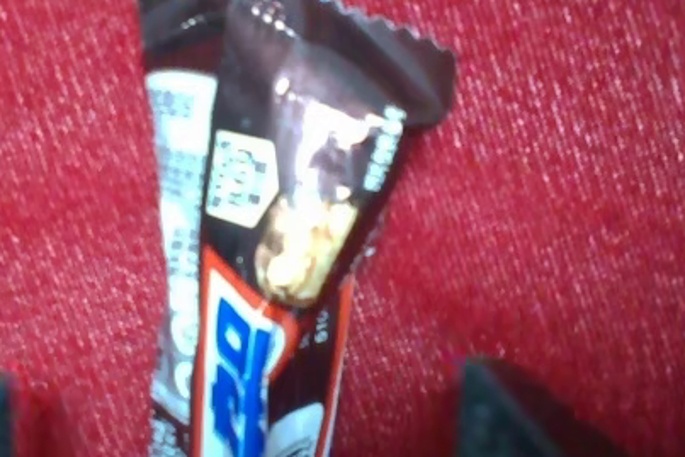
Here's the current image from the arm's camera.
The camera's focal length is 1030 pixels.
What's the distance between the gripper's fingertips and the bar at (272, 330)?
It's 1.7 centimetres.
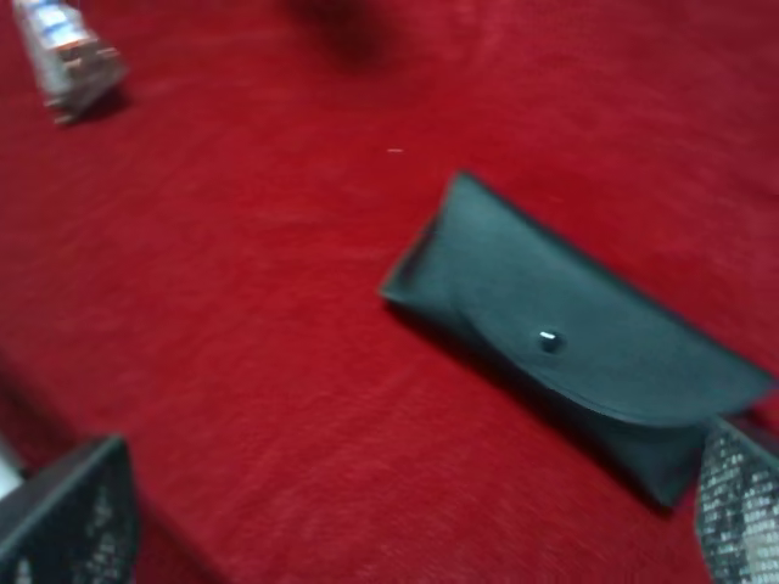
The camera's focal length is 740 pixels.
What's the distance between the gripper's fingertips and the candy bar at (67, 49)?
It's 35.2 centimetres.
